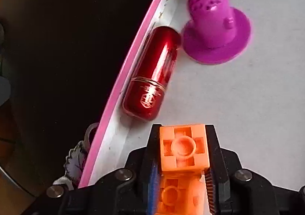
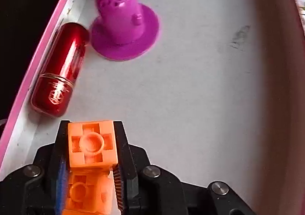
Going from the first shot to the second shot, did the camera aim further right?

yes

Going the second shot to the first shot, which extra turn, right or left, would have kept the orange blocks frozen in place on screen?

right

